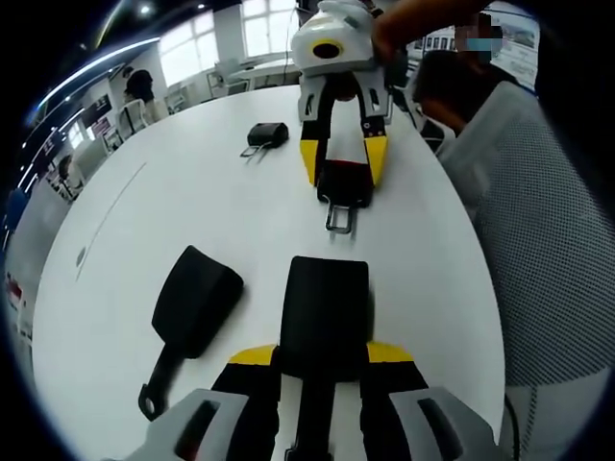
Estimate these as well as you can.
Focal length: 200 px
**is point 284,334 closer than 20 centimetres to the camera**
Yes

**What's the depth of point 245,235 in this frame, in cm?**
17.4 centimetres

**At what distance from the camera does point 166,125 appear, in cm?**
47.2 centimetres

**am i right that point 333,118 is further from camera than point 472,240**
Yes

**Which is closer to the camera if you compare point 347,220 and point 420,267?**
Point 420,267

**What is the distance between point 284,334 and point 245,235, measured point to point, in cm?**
10.4 centimetres

